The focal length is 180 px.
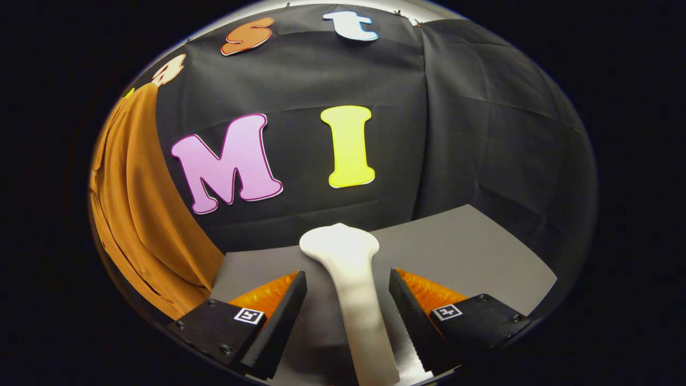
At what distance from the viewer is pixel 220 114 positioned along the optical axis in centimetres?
38.7

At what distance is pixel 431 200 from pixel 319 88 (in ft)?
2.510

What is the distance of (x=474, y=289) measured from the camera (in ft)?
0.507

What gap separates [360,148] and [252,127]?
0.387 metres

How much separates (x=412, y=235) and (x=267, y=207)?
52.1 centimetres

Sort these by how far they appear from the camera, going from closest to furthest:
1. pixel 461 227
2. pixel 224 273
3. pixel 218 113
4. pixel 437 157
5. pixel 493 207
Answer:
pixel 224 273 < pixel 461 227 < pixel 218 113 < pixel 493 207 < pixel 437 157

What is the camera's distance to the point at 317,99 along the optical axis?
1.567 feet

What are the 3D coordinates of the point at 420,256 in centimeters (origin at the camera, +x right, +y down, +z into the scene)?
(11.2, 9.7, 23.5)

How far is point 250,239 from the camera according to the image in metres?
0.640

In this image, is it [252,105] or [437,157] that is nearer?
[252,105]

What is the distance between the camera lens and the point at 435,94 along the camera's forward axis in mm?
548

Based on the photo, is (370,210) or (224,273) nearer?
(224,273)

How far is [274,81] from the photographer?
1.295 feet

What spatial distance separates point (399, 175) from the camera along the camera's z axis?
0.734m

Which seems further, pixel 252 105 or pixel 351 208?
pixel 351 208

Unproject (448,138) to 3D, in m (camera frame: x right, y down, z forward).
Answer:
(0.438, -0.305, 0.619)

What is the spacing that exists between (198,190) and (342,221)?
0.619 metres

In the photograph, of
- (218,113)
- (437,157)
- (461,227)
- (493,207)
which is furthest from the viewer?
(437,157)

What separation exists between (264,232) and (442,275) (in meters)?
0.651

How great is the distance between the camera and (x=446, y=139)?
626mm

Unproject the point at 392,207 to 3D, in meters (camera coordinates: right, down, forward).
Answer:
(0.217, 0.040, 0.815)

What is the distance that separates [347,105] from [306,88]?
0.158 metres

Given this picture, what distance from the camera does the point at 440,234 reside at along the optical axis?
0.890 ft
